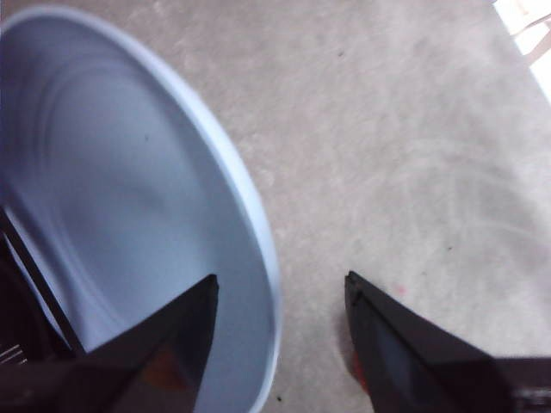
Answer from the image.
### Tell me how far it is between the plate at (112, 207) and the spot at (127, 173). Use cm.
Around 2.7 centimeters.

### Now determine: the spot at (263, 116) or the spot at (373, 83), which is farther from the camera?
The spot at (373, 83).

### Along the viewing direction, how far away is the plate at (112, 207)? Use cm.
Around 19.8 centimeters.

